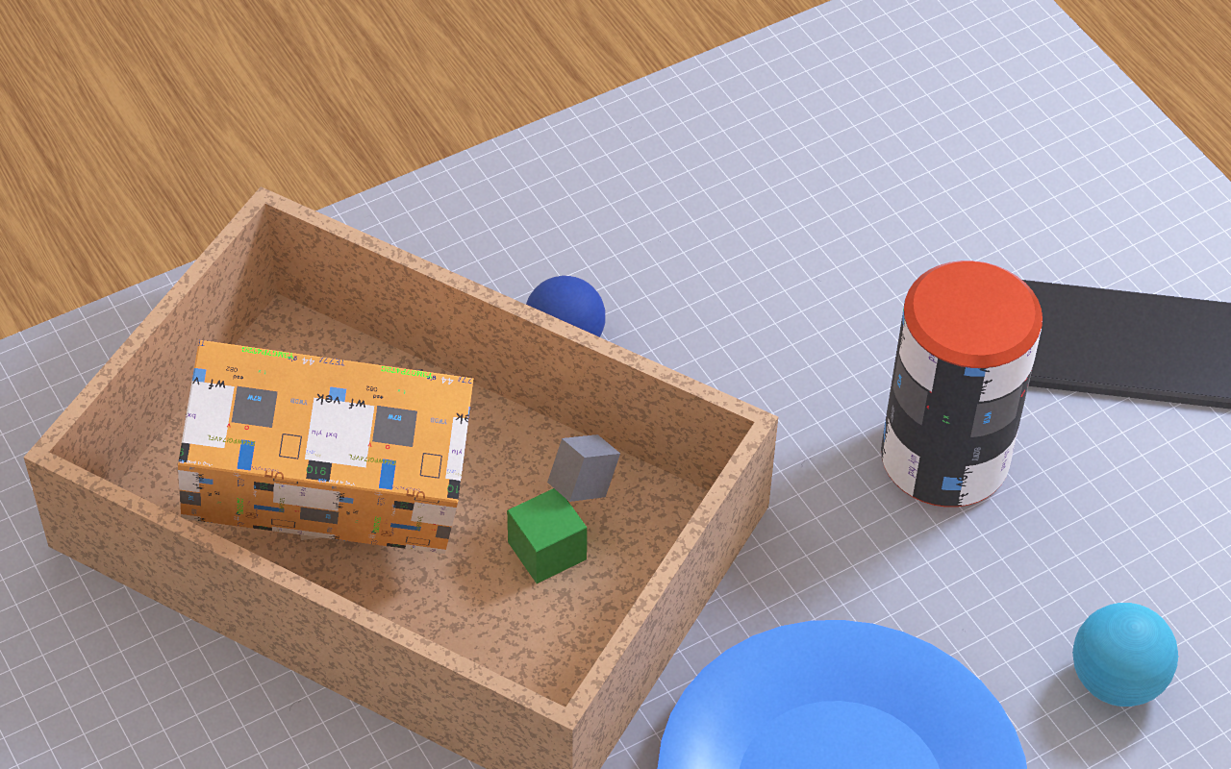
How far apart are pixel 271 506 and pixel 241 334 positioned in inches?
6.87

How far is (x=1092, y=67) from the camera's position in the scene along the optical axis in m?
1.500

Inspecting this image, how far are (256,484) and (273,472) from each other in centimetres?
1.6

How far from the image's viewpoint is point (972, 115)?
58.04 inches

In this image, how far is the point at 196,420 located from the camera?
1.180m

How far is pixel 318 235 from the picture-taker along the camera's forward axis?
4.331 ft

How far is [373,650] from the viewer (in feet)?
3.871

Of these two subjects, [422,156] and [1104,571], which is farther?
[422,156]

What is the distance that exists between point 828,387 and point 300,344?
27.9 cm

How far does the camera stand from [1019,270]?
1.403m

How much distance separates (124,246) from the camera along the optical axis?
2.258 meters

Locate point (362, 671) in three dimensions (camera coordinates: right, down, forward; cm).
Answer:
(-11.8, 13.4, 120.2)

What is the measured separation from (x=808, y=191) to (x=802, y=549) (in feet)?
0.791

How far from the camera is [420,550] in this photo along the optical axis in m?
1.254

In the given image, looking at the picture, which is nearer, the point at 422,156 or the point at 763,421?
the point at 763,421

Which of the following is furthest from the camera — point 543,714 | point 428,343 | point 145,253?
point 145,253

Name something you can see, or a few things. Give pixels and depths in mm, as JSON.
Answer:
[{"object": "can", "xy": [960, 382], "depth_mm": 1221}, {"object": "block", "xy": [546, 534], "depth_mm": 1253}]

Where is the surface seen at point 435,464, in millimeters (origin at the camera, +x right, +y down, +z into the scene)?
(-83, 37, 1188)
